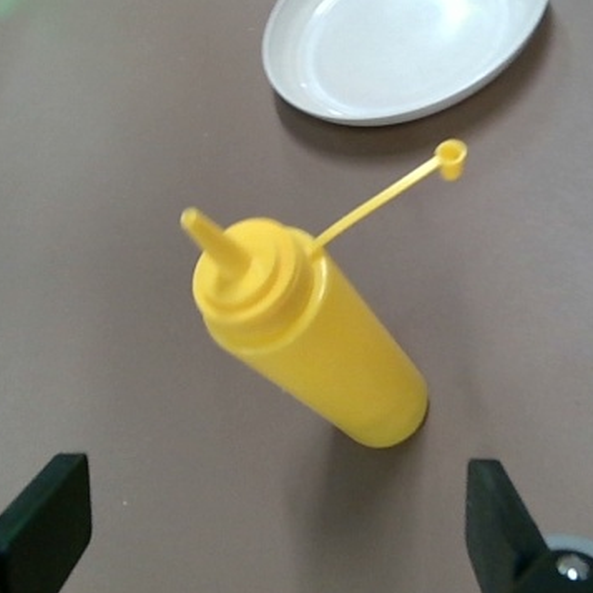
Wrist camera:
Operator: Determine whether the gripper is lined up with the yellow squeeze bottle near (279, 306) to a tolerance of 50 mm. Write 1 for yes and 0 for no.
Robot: 1
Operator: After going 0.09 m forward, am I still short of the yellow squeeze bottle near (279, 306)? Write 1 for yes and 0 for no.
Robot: 0
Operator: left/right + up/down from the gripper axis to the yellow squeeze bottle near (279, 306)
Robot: left: 3 mm, up: 35 mm
